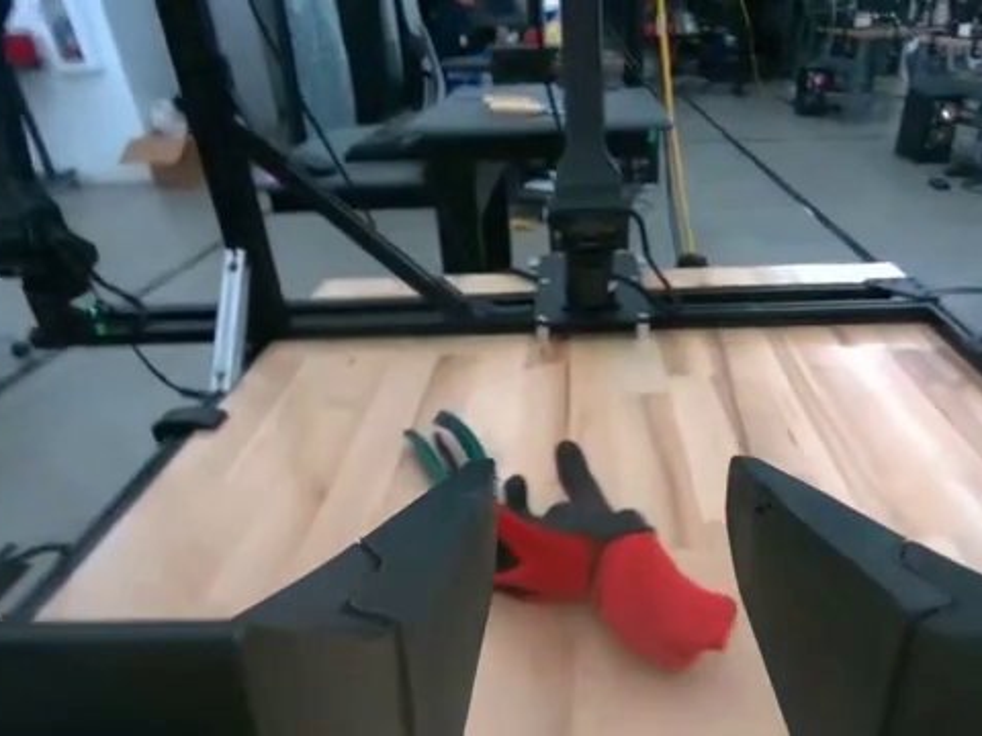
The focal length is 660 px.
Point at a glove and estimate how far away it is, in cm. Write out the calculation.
Position in the image: (584, 553)
Edges: (506, 486), (686, 666)
Size in pixels = sqrt((686 - 506)^2 + (666 - 486)^2) = 255 px
Physical size: about 15.2 cm
Depth = focal length * physical size / size in pixels = 660 * 15.2 / 255 = 39.3 cm
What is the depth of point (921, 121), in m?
4.766
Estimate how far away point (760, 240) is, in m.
3.517
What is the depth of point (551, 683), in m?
0.356
